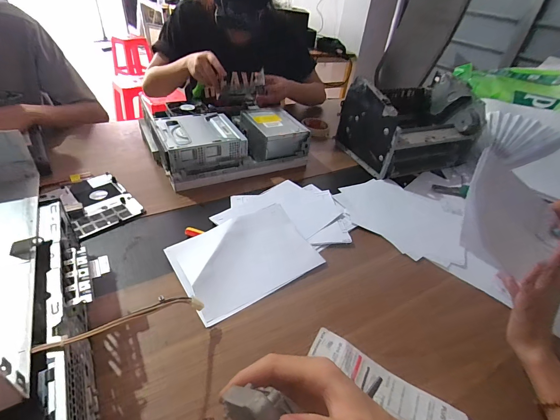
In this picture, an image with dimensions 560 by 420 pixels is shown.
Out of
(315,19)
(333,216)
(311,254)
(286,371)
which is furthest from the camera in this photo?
(315,19)

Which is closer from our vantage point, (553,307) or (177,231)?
(553,307)

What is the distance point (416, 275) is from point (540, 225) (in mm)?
206

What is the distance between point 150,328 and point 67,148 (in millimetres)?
552

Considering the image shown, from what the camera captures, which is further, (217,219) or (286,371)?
(217,219)

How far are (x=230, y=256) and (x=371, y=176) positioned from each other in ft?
1.46

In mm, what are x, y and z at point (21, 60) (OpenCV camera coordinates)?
(-745, -430, 865)

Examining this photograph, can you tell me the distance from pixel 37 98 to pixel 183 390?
1.01 m

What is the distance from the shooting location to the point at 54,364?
0.823ft

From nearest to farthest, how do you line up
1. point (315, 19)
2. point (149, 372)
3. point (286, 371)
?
1. point (286, 371)
2. point (149, 372)
3. point (315, 19)

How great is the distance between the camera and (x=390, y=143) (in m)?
0.69

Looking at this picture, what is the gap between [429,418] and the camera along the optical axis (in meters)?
0.34

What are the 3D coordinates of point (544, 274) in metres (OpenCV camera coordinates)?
(0.310, 0.075, 0.351)

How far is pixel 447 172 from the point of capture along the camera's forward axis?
839 mm

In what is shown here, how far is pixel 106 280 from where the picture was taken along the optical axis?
43.5 centimetres

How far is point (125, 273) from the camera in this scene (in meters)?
0.45

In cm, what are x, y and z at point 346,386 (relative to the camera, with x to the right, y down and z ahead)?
(5.1, 13.5, 22.9)

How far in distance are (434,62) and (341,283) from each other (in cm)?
176.4

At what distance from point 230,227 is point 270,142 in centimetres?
25.9

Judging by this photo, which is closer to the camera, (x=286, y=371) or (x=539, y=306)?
(x=286, y=371)

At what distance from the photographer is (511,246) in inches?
20.46

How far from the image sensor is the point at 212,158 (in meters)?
0.63

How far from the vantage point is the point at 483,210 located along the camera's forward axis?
0.54m
